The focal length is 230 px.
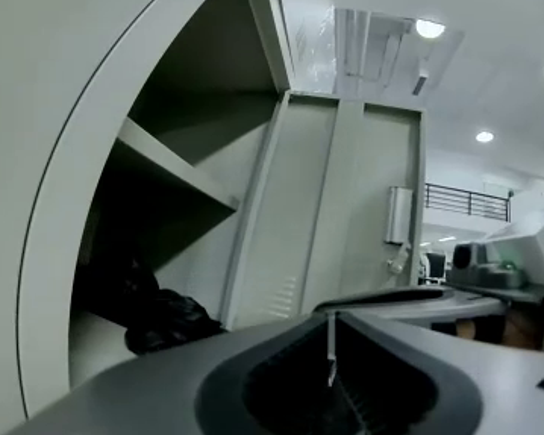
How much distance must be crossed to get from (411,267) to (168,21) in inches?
14.05

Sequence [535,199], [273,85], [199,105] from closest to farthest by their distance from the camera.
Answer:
[273,85], [199,105], [535,199]

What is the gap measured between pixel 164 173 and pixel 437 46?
3807mm

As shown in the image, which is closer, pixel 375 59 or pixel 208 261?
pixel 208 261

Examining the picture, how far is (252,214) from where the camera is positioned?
0.34 meters

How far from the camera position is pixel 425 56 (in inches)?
96.40

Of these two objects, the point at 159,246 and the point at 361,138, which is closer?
the point at 361,138

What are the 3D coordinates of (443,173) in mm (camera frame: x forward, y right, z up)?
(4043, 3717, 966)

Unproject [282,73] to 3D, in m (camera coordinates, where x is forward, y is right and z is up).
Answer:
(0.333, 0.008, 0.232)

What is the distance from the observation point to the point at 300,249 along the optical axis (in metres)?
0.32

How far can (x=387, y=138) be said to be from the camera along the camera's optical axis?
319 millimetres

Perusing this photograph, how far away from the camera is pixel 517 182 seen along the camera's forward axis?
3222 mm

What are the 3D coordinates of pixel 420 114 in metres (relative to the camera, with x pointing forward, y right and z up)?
(0.301, 0.238, 0.173)

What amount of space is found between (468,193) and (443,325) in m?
5.60

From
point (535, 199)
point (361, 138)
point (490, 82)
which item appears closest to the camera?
point (361, 138)

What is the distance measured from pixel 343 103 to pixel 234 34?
20.1 centimetres

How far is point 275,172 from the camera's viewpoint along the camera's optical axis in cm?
35.2

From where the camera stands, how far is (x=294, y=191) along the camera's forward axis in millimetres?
337

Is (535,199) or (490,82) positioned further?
(535,199)

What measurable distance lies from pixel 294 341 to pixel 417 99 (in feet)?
15.16

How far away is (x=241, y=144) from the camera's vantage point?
1.398ft

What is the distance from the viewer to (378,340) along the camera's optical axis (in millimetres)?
68

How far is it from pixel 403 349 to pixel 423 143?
1.135 ft
